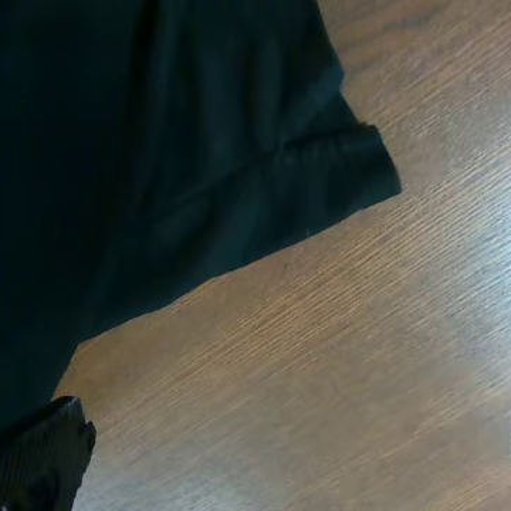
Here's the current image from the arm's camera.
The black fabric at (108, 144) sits 7.4 in from the gripper's fingertips.
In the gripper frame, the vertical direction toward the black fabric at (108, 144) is up.
